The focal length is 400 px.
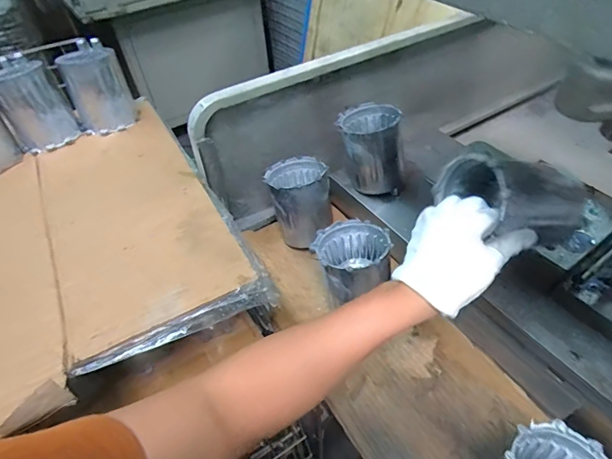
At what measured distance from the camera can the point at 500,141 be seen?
3.043ft

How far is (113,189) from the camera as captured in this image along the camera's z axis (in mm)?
581

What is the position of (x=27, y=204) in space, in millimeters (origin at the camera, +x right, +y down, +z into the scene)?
(-389, -36, 579)

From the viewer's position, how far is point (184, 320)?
43.0 centimetres

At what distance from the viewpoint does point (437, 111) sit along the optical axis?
85.0 centimetres

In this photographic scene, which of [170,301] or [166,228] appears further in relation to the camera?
[166,228]

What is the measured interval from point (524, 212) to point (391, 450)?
29.2 cm

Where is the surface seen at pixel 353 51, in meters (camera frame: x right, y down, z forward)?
(0.074, -0.277, 0.621)

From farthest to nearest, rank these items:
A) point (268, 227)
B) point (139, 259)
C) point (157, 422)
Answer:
point (268, 227) > point (139, 259) > point (157, 422)

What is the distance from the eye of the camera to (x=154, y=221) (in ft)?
1.80

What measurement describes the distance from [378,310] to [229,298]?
0.17 meters

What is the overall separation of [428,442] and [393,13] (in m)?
1.44

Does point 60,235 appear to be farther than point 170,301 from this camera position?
Yes

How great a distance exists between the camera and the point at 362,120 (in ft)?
2.07

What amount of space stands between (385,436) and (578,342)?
23.3 cm

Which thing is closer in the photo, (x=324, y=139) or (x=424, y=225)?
(x=424, y=225)

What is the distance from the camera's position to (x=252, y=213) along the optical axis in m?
0.73

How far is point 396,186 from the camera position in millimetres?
631

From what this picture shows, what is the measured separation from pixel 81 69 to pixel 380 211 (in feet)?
1.64

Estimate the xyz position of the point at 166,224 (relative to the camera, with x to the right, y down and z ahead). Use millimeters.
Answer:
(-186, -7, 546)

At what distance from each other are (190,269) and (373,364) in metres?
0.26

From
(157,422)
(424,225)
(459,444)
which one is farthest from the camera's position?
(459,444)

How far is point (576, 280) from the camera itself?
1.425 ft
